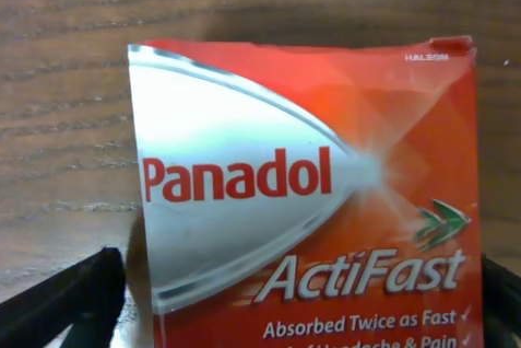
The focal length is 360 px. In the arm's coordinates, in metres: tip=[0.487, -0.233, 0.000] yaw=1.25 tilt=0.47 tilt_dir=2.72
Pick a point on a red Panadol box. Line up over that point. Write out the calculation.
Red Panadol box: pixel (305, 195)
Spot straight below the gripper: (289, 279)
Gap right in the image ≈ 0.002 m
Gap up in the image ≈ 0.026 m
Image right, in the arm's axes = (cos(yaw), sin(yaw)) = (cos(1.25), sin(1.25)) = (0.315, 0.949)
Image up, in the arm's axes = (-sin(yaw), cos(yaw)) = (-0.949, 0.315)
Move = gap right × image right + gap up × image up = 0.002 × (0.315, 0.949) + 0.026 × (-0.949, 0.315) = (-0.024, 0.010) m
New position = tip + move = (0.487, -0.233) + (-0.024, 0.010) = (0.463, -0.223) m
Length of the move = √((-0.024)² + 0.010²) = 0.026 m
Lined up before moving (within 0.02 m)? 0.026 ≥ 0.02, so no
